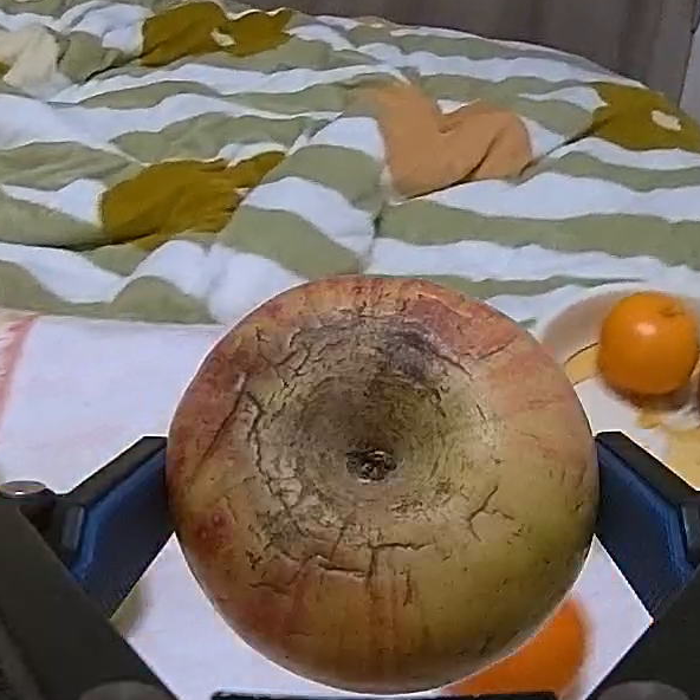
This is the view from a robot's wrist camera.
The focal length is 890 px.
Give me the range from the camera to the large blotchy apple.
122 mm

Could you tell me whether the large blotchy apple would fit into a gap 46 mm wide?
no

